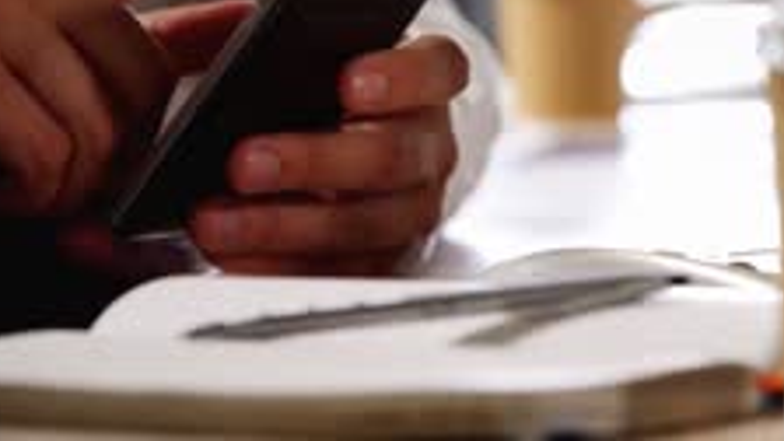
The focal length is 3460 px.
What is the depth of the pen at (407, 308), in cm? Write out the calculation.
Edge pixels: (185, 333), (688, 280)
True size across the line of sight ≈ 15.6 cm
Size in the image = √((688 - 185)² + (333 - 280)²) = 506 px
Distance = focal length × true size / size in the image = 3460 × 15.6 / 506 = 106.7 cm
